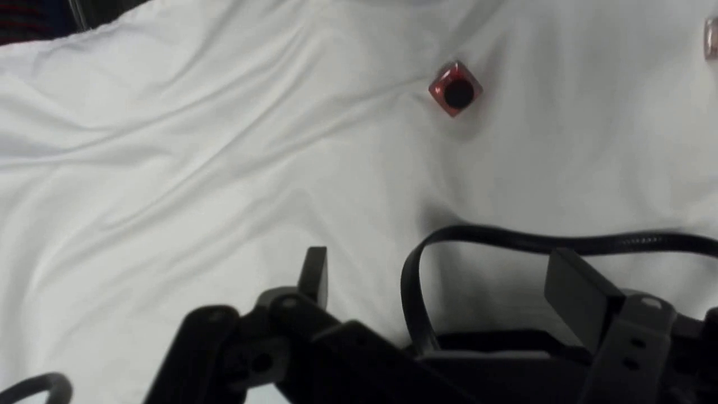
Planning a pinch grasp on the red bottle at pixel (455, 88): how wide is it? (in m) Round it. roughly 0.03 m
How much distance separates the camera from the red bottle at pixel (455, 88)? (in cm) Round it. Depth: 26 cm.
